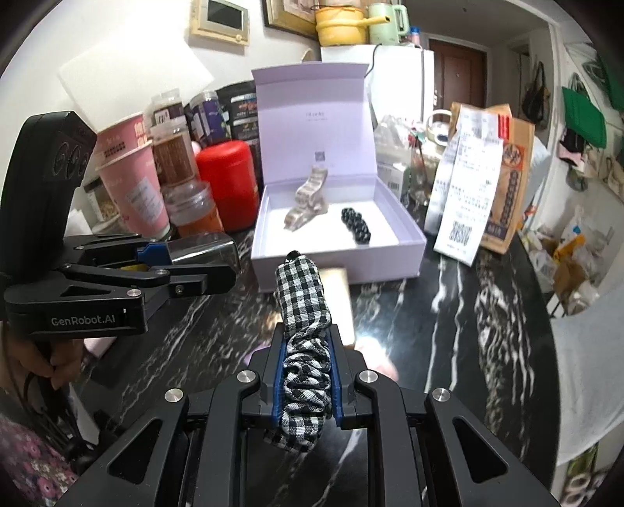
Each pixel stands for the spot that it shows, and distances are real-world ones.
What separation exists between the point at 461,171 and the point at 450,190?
3.9 cm

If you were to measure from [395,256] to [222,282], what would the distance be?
0.722 feet

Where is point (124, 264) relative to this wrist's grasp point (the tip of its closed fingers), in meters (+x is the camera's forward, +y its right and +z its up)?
(0.015, -0.140, 0.038)

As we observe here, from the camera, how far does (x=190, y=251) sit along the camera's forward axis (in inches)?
5.45

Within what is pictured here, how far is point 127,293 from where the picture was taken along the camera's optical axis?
81mm

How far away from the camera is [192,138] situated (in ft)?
1.280

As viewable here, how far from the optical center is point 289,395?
0.263ft

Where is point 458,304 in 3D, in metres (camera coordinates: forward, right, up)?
(0.270, 0.200, -0.050)

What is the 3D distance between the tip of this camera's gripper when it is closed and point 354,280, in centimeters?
19.2

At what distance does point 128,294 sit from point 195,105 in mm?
440

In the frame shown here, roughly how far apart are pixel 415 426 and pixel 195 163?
40.6 cm

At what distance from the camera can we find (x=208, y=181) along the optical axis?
14.02 inches

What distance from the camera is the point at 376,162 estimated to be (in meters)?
0.475

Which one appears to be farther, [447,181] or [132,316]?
[447,181]

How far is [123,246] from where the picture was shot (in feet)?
0.455

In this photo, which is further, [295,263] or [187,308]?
[187,308]

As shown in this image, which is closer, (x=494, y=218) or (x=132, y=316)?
(x=132, y=316)

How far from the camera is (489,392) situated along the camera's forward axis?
0.176 meters

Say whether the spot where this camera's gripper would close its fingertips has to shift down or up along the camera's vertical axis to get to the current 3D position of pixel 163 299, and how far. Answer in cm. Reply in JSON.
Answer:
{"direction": "up", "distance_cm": 1.9}

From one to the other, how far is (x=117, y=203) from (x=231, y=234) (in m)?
0.222

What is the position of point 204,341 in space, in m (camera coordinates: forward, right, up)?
(0.262, -0.125, -0.091)

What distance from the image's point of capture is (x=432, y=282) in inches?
11.94

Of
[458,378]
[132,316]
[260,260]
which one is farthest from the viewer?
[260,260]

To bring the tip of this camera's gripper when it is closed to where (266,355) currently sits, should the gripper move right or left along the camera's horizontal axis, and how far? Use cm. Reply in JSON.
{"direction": "left", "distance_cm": 1.8}

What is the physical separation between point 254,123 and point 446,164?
0.370 m

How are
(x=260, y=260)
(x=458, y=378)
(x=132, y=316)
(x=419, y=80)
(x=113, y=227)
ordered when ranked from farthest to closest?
(x=419, y=80), (x=113, y=227), (x=260, y=260), (x=458, y=378), (x=132, y=316)

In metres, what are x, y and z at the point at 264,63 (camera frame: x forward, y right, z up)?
(0.613, -0.152, 0.716)
